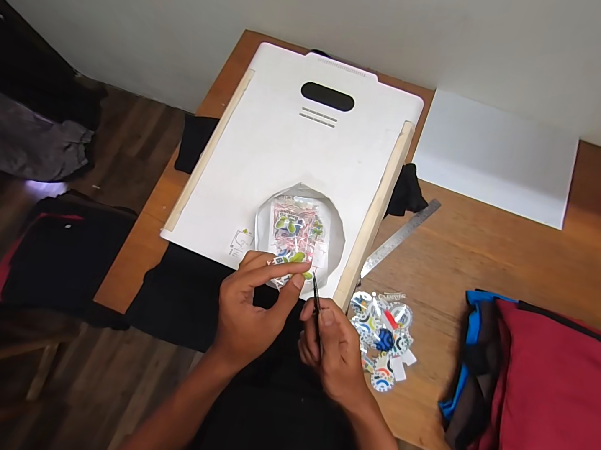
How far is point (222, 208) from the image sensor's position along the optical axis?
56.2 centimetres

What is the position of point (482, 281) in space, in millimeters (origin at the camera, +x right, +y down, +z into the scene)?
(465, 145, 701)

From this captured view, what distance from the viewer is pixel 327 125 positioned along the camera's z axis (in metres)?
0.596

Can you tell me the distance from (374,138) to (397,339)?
472mm

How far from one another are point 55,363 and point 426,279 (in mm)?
1725

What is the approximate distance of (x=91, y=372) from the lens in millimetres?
1391

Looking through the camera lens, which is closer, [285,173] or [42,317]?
[285,173]

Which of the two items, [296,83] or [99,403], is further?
[99,403]

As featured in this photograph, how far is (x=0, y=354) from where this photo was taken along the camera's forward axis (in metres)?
1.065

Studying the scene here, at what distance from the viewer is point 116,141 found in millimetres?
1697

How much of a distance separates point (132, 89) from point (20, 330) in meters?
1.515

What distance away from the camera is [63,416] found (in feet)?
4.523

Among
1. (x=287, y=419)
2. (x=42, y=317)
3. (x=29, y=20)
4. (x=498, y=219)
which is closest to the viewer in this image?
(x=287, y=419)

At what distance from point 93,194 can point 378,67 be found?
1.681 meters

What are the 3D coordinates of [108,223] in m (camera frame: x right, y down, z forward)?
(-0.739, -0.004, 1.054)

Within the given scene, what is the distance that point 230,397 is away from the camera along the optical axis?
1.610ft

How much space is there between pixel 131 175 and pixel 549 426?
2.046m

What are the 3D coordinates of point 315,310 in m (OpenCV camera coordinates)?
(0.019, 0.104, 0.333)

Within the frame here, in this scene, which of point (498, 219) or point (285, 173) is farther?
point (498, 219)

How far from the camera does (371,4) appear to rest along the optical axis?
2.453ft

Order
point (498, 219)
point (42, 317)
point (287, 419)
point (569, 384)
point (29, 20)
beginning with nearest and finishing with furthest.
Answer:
point (287, 419) < point (569, 384) < point (498, 219) < point (42, 317) < point (29, 20)

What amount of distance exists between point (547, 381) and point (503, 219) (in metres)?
0.373

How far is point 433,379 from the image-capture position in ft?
2.117
